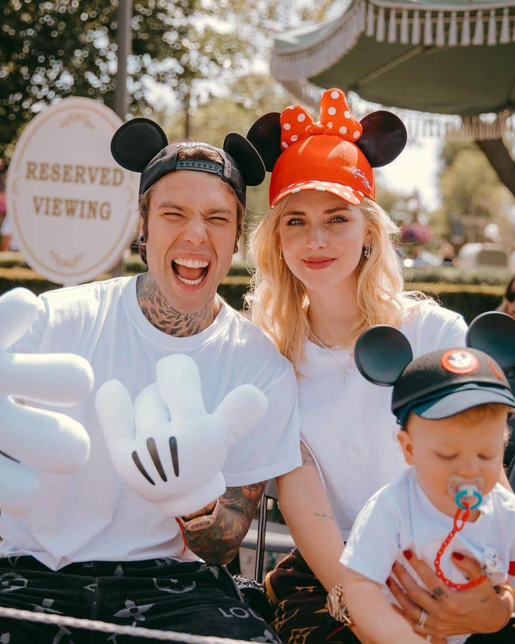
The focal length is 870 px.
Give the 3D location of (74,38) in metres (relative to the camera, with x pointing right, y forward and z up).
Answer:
(-1.74, 8.25, 2.69)

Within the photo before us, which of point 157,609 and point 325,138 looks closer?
point 157,609

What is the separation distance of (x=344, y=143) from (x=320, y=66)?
12.3 feet

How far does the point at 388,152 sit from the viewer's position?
2.66 metres

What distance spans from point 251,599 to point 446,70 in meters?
5.59

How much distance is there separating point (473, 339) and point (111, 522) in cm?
97

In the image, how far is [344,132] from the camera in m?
2.58

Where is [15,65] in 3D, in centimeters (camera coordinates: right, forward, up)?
(-232, 834, 246)

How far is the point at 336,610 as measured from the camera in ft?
6.60

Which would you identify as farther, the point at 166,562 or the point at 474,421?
the point at 166,562

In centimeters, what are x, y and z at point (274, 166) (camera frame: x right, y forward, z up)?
(5, 264, 47)

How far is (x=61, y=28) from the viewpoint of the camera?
8.31m

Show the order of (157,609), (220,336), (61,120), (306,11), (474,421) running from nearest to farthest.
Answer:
(474,421) → (157,609) → (220,336) → (61,120) → (306,11)

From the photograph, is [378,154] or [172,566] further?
[378,154]

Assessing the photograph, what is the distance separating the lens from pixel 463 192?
2571 inches

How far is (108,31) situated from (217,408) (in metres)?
7.44

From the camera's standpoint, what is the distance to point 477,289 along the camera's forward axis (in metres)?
10.6

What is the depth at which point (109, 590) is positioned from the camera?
6.59 feet

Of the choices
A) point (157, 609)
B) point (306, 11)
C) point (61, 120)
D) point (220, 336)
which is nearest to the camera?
point (157, 609)

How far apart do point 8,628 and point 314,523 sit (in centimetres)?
78

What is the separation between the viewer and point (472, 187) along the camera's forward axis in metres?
64.5

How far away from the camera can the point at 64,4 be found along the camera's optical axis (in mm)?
8425

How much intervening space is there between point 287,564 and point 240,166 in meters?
1.15
